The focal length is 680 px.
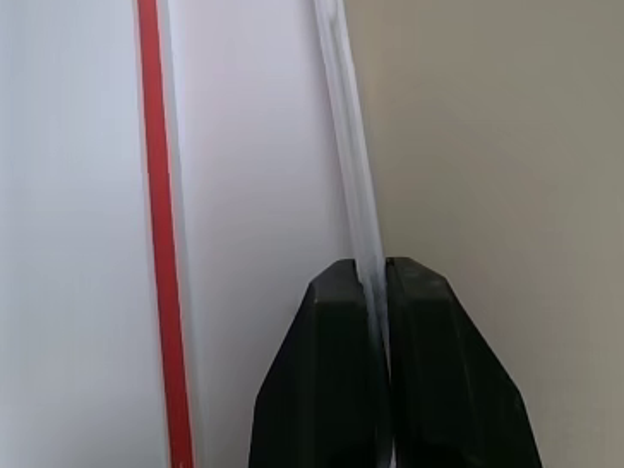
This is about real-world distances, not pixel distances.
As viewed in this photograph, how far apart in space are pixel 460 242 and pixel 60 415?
0.082 m

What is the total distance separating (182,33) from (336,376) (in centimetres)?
8.6

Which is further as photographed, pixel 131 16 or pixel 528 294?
pixel 131 16

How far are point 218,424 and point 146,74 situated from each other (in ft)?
0.235

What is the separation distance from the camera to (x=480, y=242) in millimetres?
126

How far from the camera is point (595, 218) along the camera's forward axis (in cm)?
12.3

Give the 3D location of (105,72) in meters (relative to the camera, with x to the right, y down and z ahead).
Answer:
(-0.042, -0.033, 0.141)

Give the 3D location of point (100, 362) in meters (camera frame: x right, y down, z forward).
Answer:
(-0.040, 0.024, 0.129)

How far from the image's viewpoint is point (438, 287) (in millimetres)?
106

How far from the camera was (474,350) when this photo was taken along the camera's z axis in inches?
3.62

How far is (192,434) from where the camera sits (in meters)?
0.124

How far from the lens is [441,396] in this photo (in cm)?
8.5

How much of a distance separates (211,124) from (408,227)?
45 mm

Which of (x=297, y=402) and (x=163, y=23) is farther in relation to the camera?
(x=163, y=23)

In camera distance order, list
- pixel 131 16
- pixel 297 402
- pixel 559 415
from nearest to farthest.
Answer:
pixel 297 402, pixel 559 415, pixel 131 16

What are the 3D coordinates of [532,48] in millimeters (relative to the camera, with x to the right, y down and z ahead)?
(43, -37, 134)

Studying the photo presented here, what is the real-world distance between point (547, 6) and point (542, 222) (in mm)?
45

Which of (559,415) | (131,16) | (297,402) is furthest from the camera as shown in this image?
(131,16)

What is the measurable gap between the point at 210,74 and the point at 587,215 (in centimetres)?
7.9

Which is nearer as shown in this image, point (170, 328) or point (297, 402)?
point (297, 402)

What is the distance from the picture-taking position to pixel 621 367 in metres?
0.115

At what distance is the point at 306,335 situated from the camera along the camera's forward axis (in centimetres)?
9.8

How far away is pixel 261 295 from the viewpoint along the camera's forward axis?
0.420 feet
